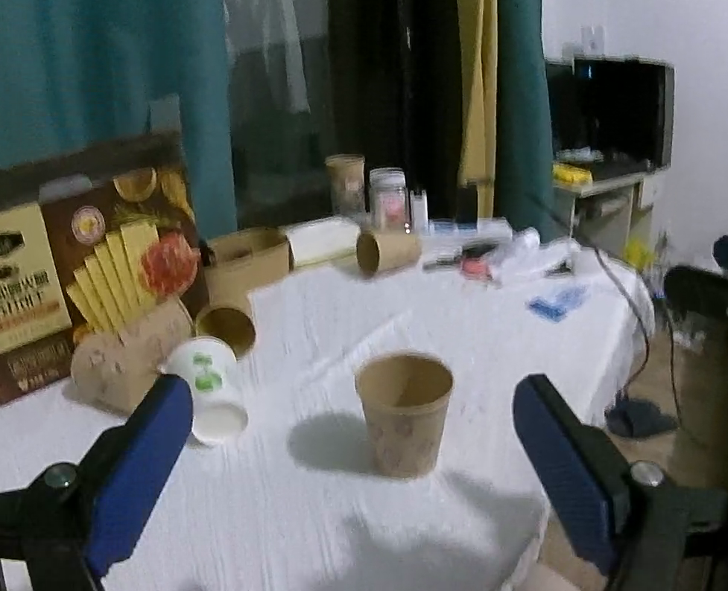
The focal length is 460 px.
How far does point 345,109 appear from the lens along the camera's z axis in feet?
4.620

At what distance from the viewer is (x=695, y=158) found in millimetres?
1657

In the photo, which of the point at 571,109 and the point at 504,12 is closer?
the point at 504,12

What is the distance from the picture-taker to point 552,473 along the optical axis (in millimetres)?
91

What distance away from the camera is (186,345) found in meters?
0.420

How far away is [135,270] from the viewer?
1.704ft

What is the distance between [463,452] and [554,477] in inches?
12.02

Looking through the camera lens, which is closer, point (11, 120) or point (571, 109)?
point (11, 120)

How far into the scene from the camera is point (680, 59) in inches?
59.76

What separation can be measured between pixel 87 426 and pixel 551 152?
1268mm

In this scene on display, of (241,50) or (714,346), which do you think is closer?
(241,50)

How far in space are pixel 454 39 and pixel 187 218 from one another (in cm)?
95.5

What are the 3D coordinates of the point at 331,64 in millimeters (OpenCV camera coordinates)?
(-102, -753, 1359)

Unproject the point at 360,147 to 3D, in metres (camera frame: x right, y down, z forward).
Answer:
(-0.011, -0.478, 1.433)

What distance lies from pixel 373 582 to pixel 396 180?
70.0 cm

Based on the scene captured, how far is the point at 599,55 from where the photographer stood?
1.730 m

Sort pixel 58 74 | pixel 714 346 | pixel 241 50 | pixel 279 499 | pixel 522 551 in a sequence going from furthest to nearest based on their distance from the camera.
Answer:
pixel 714 346, pixel 241 50, pixel 58 74, pixel 279 499, pixel 522 551

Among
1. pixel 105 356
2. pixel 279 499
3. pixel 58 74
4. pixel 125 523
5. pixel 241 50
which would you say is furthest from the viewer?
pixel 241 50

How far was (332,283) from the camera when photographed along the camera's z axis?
0.704m

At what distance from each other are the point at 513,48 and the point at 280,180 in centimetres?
94.2

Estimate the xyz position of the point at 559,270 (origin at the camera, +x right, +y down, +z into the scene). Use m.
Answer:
(0.310, -0.035, 0.681)

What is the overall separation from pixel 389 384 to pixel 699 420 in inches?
61.98

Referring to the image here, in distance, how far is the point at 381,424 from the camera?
0.324 metres
